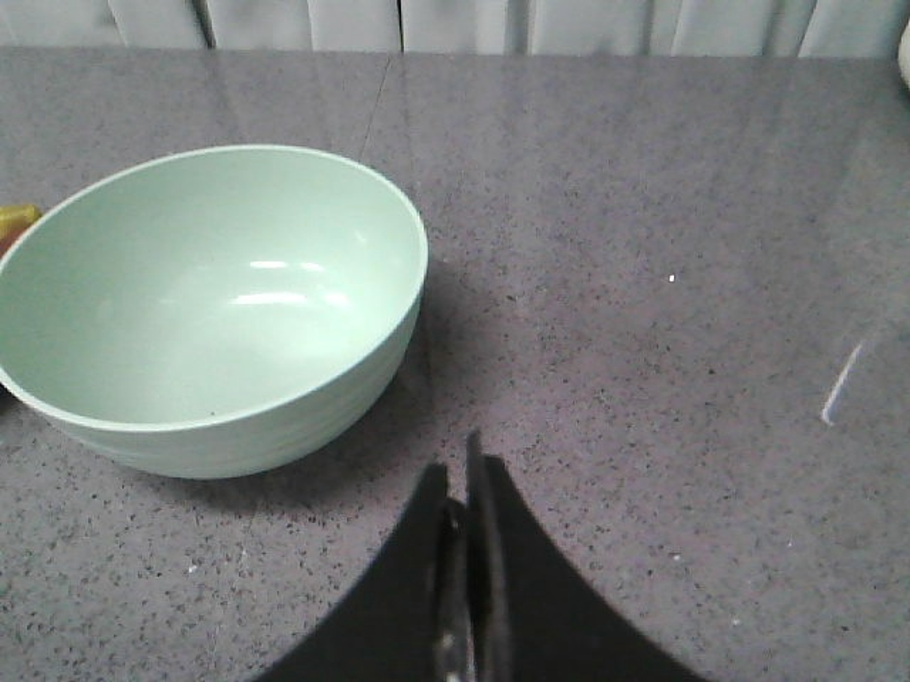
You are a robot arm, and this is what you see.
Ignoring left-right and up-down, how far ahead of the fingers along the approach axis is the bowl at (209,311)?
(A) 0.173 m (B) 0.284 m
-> (B)
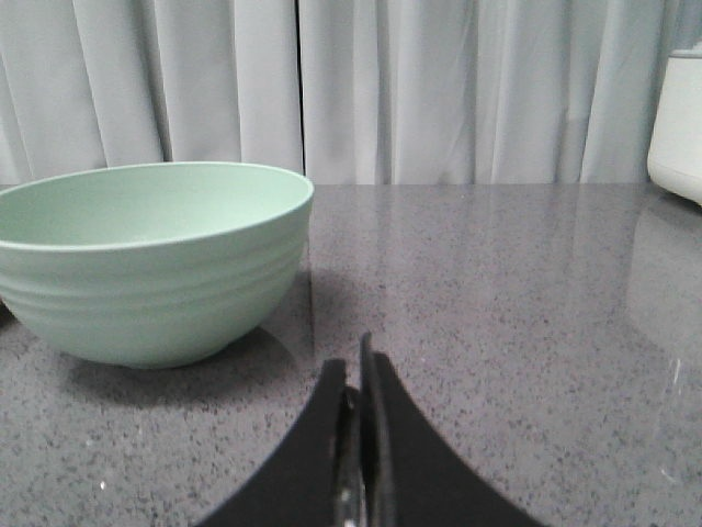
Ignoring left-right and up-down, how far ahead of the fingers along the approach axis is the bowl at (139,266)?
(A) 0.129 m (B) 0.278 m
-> (A)
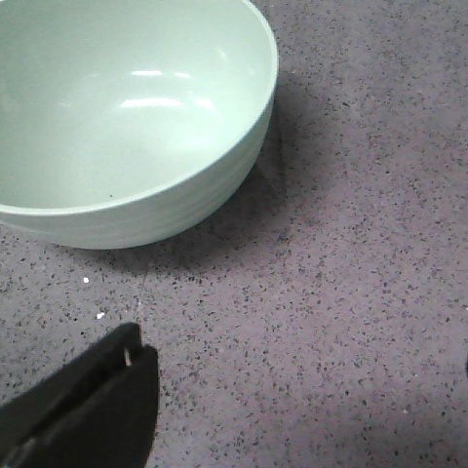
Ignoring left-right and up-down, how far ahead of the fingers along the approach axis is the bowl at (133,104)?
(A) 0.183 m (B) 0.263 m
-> (B)
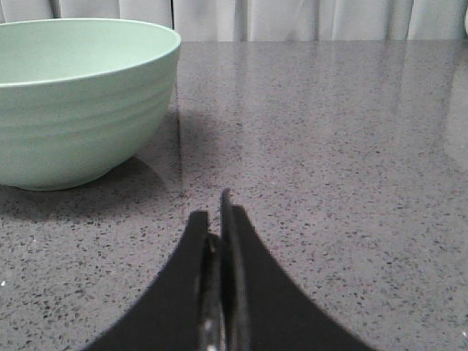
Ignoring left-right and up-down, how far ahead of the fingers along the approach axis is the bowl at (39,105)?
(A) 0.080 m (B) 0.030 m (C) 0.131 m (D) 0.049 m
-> (C)
